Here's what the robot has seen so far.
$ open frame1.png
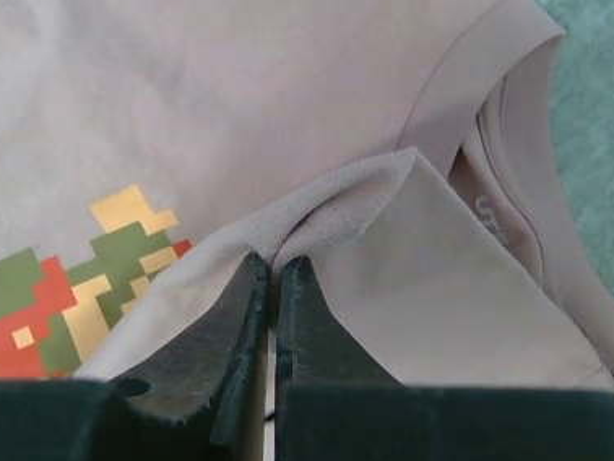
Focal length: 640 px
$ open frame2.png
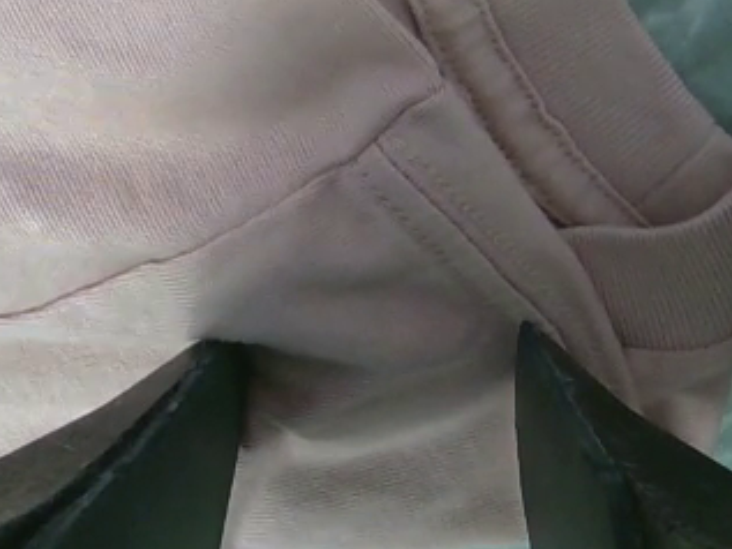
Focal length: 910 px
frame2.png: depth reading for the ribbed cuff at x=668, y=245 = 5.3 inches
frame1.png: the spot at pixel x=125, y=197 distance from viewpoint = 9.5 inches
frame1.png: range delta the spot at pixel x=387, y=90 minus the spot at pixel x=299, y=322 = 5.6 inches
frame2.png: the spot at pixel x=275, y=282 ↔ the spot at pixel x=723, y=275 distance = 2.7 inches
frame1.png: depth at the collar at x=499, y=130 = 9.8 inches
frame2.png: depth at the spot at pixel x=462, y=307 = 5.6 inches
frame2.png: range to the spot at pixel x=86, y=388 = 6.1 inches
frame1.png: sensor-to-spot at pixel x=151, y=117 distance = 9.4 inches
